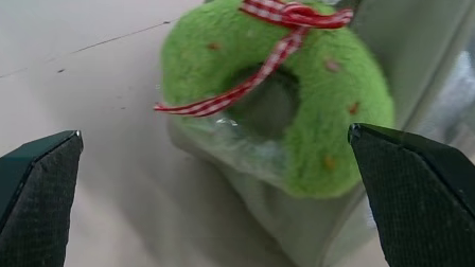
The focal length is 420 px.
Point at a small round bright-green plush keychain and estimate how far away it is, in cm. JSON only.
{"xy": [301, 38], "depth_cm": 12.5}
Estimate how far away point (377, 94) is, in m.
0.119
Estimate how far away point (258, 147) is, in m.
0.134
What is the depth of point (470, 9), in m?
0.111
